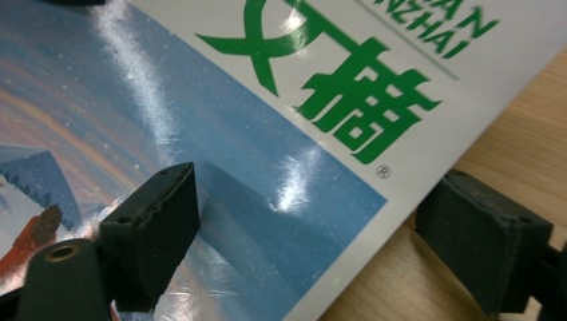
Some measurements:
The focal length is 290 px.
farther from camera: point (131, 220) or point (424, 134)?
Point (424, 134) is farther.
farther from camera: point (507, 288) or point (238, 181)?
Point (238, 181) is farther.
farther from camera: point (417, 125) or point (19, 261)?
Point (19, 261) is farther.
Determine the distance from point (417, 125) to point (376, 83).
1.7 cm or so.
